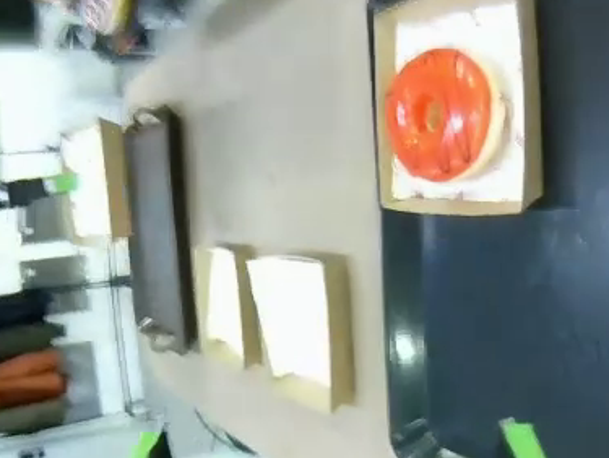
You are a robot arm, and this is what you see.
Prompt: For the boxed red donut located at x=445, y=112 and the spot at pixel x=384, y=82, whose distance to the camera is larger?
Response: the spot at pixel x=384, y=82

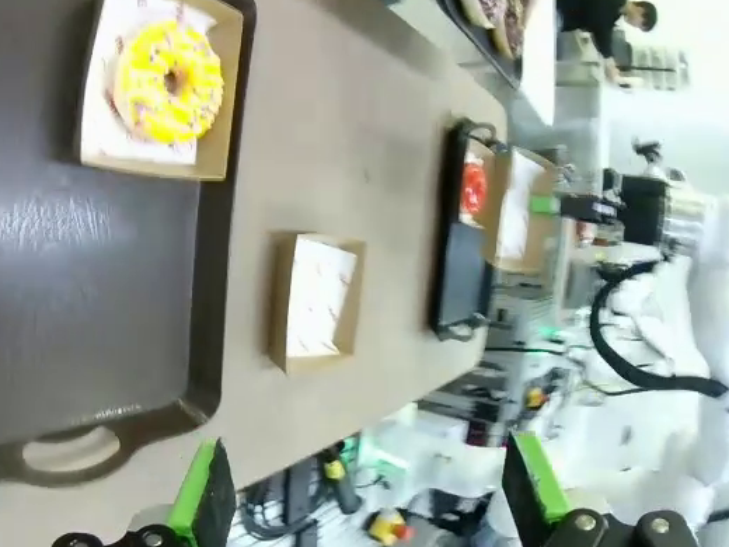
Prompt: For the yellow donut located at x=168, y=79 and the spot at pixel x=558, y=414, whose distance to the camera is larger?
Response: the spot at pixel x=558, y=414

